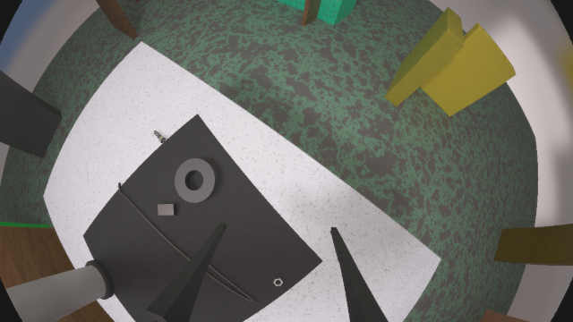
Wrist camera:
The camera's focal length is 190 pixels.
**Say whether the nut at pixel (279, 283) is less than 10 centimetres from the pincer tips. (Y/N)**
N.

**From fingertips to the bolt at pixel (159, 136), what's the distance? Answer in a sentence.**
The gap from the gripper tips to the bolt at pixel (159, 136) is around 27.5 centimetres.

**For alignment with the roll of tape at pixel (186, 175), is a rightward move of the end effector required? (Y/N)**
N.

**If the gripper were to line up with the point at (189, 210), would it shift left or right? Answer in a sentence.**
To line up with the point at (189, 210), the gripper must shift left.

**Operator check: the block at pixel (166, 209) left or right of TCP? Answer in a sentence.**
Measured against the claw, the block at pixel (166, 209) lies left.

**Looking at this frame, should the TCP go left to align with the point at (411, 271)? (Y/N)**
N.

